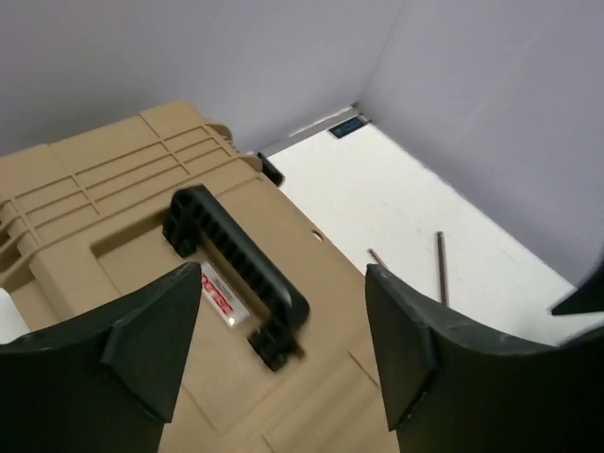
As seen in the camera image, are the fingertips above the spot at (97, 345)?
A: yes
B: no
A
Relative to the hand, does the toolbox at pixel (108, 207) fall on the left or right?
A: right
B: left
B
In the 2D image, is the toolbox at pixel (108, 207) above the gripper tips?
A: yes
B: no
A
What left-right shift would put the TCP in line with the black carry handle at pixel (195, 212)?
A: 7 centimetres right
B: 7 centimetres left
B
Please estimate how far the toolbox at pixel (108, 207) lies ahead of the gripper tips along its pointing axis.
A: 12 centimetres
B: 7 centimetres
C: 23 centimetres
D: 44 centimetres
A
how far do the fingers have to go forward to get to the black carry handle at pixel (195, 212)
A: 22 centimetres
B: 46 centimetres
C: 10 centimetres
C
